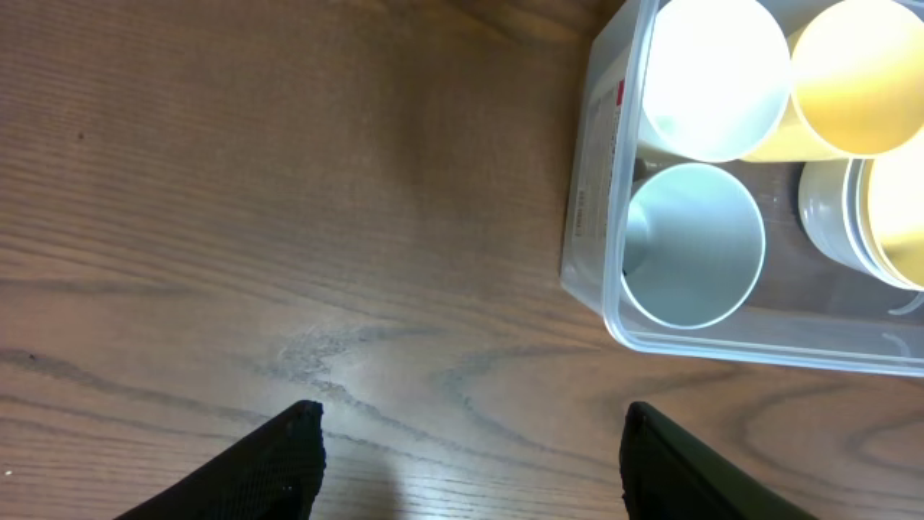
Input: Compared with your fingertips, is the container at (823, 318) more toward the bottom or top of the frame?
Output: top
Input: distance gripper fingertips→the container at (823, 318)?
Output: 34.7cm
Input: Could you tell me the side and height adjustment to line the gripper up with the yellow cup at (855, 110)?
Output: right 20.5cm; up 3.6cm
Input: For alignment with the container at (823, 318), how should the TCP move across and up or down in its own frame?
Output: right 25.5cm; down 11.0cm
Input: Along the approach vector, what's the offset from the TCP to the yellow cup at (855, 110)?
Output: 18.3cm
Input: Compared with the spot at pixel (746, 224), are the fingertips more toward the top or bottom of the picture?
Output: bottom
